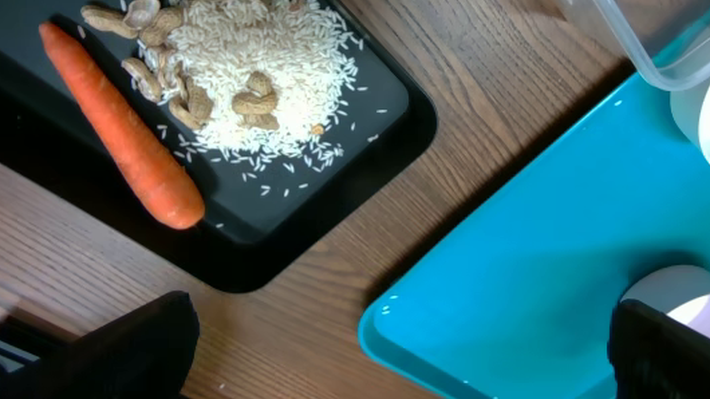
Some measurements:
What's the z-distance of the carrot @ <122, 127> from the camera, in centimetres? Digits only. 24.5
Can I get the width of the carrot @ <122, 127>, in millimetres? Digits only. 23
